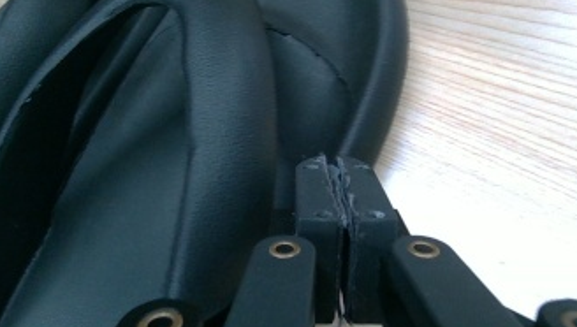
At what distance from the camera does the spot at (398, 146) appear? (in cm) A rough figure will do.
Approximately 14cm.
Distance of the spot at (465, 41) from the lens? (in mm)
Approximately 150mm.
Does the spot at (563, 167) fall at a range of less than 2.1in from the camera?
No.
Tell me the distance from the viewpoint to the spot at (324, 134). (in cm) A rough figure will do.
Approximately 14cm.
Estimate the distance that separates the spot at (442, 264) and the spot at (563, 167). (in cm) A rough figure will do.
Approximately 9cm.
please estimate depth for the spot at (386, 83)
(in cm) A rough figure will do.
Approximately 13cm.
